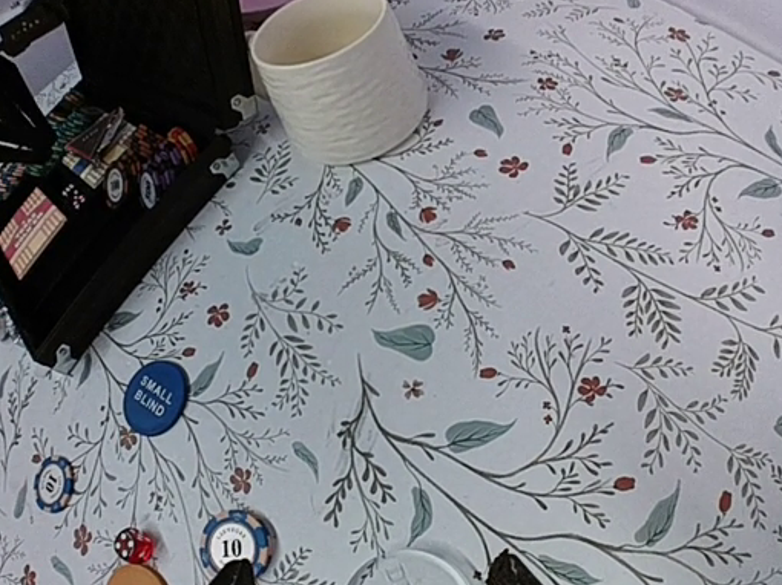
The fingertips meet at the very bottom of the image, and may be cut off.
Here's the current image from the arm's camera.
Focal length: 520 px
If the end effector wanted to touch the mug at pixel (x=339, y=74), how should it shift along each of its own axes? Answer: left by 1.4 cm, then up by 9.4 cm, then forward by 23.9 cm
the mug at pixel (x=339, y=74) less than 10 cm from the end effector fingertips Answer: no
